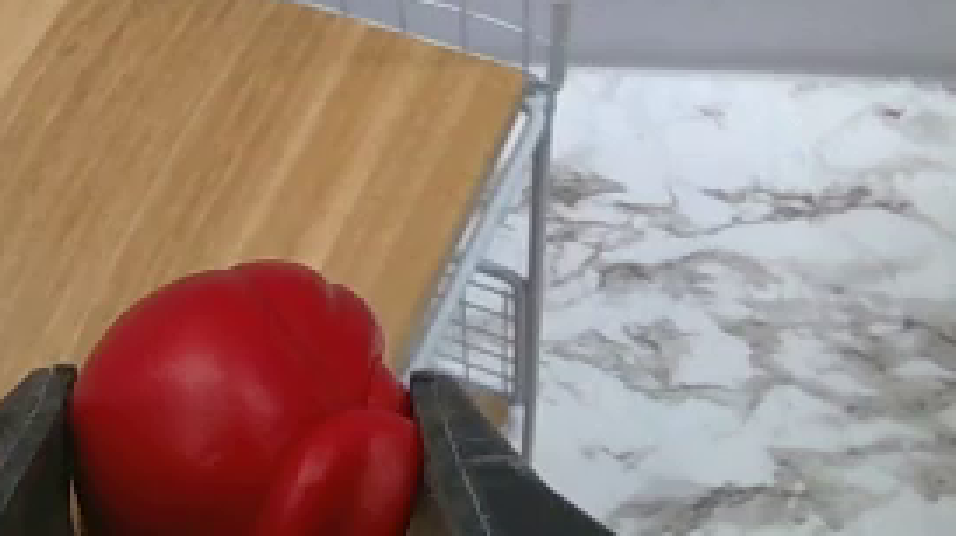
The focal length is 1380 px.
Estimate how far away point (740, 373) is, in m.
0.66
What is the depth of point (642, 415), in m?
0.66
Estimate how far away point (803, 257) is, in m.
0.69
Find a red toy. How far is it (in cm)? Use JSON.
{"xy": [246, 450], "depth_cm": 12.4}
